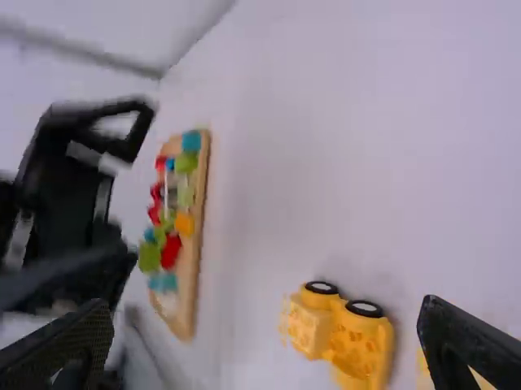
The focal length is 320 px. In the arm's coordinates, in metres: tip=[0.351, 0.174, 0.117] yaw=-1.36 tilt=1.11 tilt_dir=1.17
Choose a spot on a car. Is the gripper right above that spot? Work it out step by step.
Car: at (338, 332)
Where the gripper would land: (508, 273)
Offset right in the image ~ -0.106 m
Offset up in the image ~ -0.055 m
Image right, in the arm's axes = (cos(yaw), sin(yaw)) = (cos(-1.36), sin(-1.36)) = (0.209, -0.978)
Image up, in the arm's axes = (-sin(yaw), cos(yaw)) = (0.978, 0.209)
Move = offset right * image right + offset up * image up = -0.106 * (0.209, -0.978) + (-0.055) * (0.978, 0.209) = (-0.076, 0.092) m
Target = tip + move = (0.351, 0.174) + (-0.076, 0.092) = (0.275, 0.266) m
Distance to move = sqrt((-0.076)**2 + 0.092**2) = 0.119 m
Lined up (within 0.02 m)? 0.119 >= 0.02, so no
